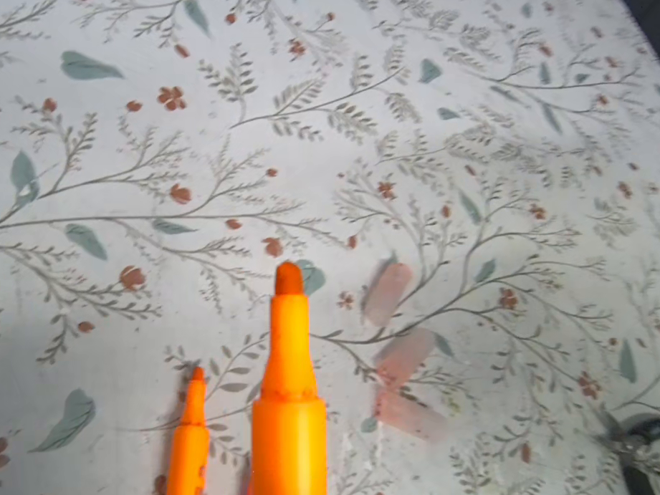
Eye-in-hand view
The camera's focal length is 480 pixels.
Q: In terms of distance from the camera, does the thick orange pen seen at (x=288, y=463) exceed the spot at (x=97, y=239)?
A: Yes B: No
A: B: No
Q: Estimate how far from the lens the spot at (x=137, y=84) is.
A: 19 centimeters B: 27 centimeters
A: B: 27 centimeters
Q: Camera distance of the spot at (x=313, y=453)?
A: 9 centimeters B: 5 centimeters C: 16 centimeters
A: A: 9 centimeters
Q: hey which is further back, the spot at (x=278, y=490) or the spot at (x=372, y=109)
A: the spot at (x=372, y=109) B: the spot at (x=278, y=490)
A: A: the spot at (x=372, y=109)
